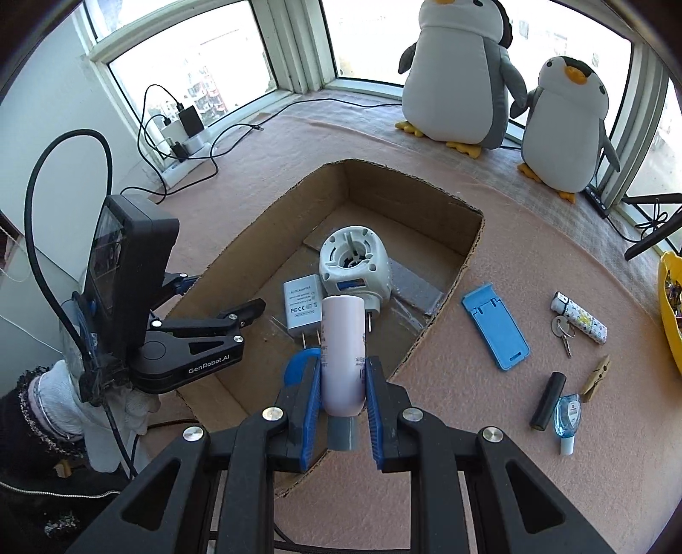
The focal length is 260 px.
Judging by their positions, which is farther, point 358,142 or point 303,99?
point 303,99

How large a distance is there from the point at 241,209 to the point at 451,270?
27.9 centimetres

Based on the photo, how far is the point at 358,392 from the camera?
0.112 m

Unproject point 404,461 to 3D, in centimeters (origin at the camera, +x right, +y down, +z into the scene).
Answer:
(1.8, 4.8, 6.5)

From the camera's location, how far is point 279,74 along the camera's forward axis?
48.8cm

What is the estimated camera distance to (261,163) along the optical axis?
0.385m

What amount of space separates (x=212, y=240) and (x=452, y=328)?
0.302m

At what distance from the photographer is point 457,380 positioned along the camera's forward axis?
0.633ft

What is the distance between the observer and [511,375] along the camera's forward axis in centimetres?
18.5

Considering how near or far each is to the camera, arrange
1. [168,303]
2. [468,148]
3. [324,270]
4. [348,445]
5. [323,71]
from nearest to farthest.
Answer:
[348,445] < [324,270] < [168,303] < [468,148] < [323,71]

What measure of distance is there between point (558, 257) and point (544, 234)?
34mm

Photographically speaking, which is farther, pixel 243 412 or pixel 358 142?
pixel 358 142

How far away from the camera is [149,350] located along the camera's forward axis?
5.05 inches

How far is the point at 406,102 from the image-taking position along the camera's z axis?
334 millimetres

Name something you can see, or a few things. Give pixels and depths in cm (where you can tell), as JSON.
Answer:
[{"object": "cardboard box", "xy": [465, 260]}, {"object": "white adapter", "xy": [301, 304], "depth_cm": 21.7}, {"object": "pale pink bottle", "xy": [343, 354], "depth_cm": 11.4}, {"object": "blue disc", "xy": [299, 367]}]

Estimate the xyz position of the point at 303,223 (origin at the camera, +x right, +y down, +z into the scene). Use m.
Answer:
(-0.040, -0.075, 0.266)

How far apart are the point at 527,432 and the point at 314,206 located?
299mm

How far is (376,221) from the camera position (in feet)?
0.900
